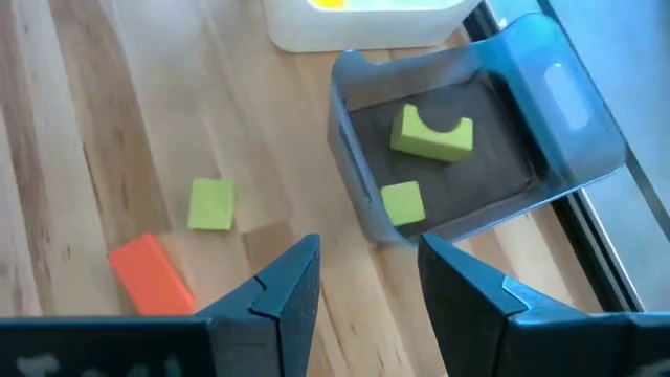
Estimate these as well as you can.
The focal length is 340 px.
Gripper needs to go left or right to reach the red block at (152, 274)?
left
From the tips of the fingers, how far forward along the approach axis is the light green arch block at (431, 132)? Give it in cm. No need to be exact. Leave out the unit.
18
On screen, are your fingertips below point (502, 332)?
Nope
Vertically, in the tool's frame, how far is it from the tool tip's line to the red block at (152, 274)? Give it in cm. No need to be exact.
8 down
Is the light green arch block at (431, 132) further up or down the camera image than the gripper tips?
Up
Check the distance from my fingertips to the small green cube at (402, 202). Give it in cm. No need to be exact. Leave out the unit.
15
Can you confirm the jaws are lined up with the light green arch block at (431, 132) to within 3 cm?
Nope
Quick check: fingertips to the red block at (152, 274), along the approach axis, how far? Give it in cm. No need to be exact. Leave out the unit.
9
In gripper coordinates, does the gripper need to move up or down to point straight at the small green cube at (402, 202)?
down
